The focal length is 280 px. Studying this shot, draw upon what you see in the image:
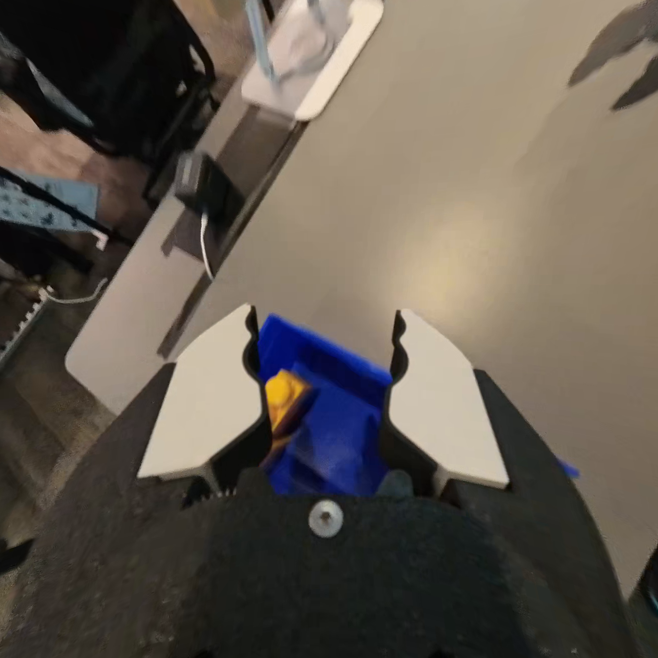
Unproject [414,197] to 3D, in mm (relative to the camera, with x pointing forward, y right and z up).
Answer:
(371, 115, 176)

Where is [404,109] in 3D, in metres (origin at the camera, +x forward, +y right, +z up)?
(0.398, 0.109, 0.317)

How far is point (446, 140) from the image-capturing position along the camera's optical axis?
1.227 ft

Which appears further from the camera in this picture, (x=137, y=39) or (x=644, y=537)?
(x=137, y=39)

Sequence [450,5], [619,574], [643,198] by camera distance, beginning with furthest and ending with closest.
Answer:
1. [450,5]
2. [643,198]
3. [619,574]

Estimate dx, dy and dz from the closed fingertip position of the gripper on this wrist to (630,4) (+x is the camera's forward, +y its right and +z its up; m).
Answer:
(0.203, 0.379, 0.397)

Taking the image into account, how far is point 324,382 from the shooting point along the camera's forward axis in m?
0.353

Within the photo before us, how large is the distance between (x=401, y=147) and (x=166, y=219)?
1.286ft

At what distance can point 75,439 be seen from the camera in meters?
1.350

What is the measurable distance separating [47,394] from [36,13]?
5.082 feet

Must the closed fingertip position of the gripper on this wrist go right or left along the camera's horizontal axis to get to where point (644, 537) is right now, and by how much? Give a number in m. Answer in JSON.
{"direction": "right", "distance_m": 0.297}

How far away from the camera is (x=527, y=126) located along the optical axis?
1.152ft

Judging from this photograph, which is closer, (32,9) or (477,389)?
(477,389)

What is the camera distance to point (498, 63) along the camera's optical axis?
0.375 metres

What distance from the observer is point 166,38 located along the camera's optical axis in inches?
37.09

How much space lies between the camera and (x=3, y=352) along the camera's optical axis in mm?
1500

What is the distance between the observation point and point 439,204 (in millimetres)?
361

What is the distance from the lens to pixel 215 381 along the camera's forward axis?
0.082 meters

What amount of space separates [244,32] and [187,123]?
2.915 ft

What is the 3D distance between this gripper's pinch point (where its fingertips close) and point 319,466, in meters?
0.263

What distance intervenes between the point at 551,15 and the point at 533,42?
0.043m

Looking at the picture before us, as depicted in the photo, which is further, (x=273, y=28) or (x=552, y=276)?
(x=273, y=28)

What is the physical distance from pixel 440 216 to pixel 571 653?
1.279 feet

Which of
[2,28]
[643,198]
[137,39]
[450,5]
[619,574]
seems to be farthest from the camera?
[137,39]

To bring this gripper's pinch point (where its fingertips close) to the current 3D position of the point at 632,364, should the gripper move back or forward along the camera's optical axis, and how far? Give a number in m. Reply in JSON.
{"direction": "forward", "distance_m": 0.141}

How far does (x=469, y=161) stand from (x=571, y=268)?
0.602 ft

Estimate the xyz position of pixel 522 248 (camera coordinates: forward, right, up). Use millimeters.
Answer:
(328, 230, 96)
